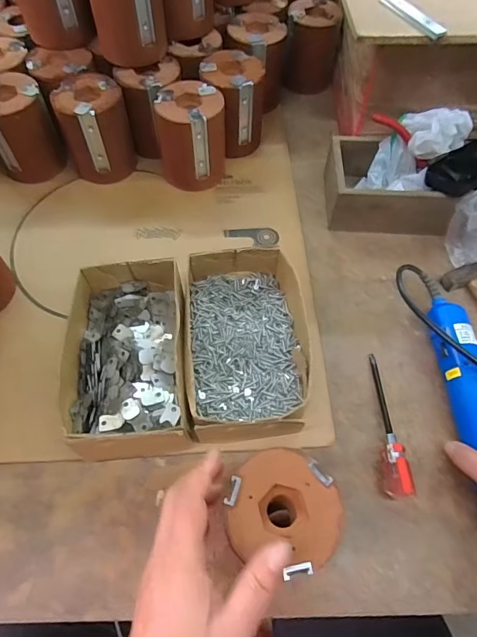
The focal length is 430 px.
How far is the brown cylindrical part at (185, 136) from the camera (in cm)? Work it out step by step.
Opposite edges: (188, 80), (190, 191)
Real size ≈ 13.5 cm
Size in pixels = √((190 − 188)² + (191 − 80)²) = 111 px
Distance from the camera = focal length × real size / size in pixels = 430 × 13.5 / 111 = 52.3 cm
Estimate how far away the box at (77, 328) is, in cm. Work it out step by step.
Opposite edges: (117, 263), (129, 458)
Real size ≈ 18.4 cm
Size in pixels = √((129 − 117)² + (458 − 263)²) = 195 px
Distance from the camera = focal length × real size / size in pixels = 430 × 18.4 / 195 = 40.6 cm
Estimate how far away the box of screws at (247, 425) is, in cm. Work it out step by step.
Opposite edges: (247, 249), (247, 439)
Real size ≈ 18.2 cm
Size in pixels = 439 − 249 = 190 px
Distance from the camera = focal length × real size / size in pixels = 430 × 18.2 / 190 = 41.2 cm
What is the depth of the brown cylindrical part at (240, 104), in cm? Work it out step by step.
Opposite edges: (220, 50), (254, 152)
Real size ≈ 13.9 cm
Size in pixels = √((254 − 220)² + (152 − 50)²) = 108 px
Distance from the camera = focal length × real size / size in pixels = 430 × 13.9 / 108 = 55.3 cm
